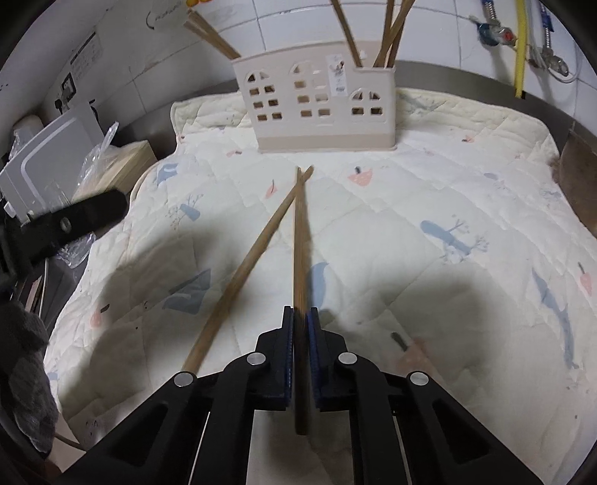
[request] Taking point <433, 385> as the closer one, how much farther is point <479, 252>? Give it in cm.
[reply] 8.2 centimetres
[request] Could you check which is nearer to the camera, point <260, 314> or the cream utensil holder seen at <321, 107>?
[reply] point <260, 314>
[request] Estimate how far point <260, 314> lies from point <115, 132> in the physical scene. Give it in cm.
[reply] 47.4 centimetres
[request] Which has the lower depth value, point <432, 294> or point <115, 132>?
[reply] point <432, 294>
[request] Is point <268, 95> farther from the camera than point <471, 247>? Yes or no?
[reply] yes
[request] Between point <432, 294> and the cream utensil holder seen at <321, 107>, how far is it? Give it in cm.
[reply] 23.1 centimetres
